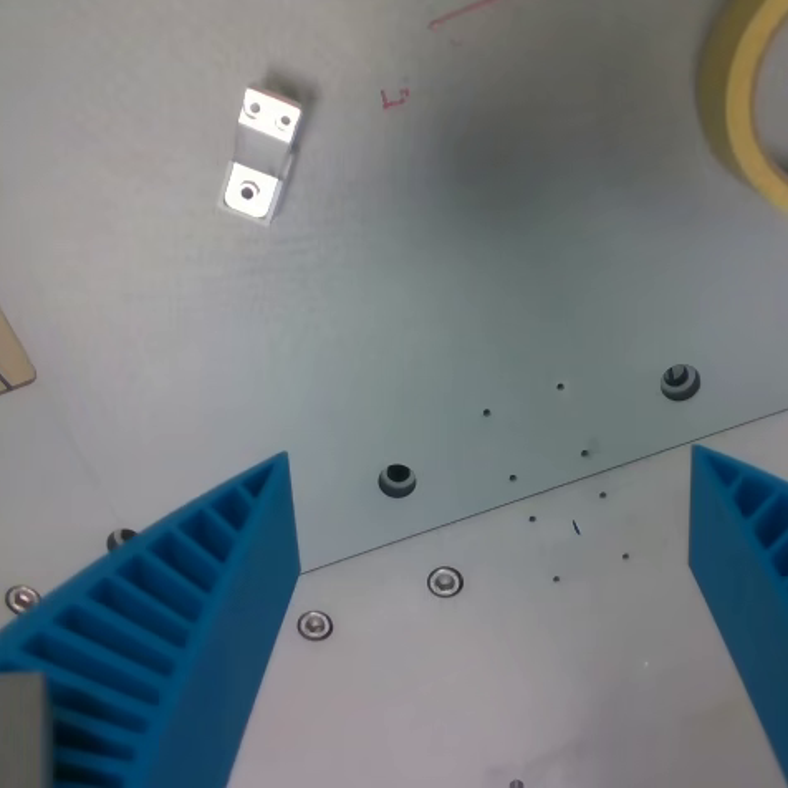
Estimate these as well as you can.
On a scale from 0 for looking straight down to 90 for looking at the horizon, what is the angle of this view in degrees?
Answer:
About 21 degrees
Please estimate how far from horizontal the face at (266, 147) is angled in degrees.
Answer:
About 28 degrees
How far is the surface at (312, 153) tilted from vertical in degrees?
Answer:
About 90 degrees
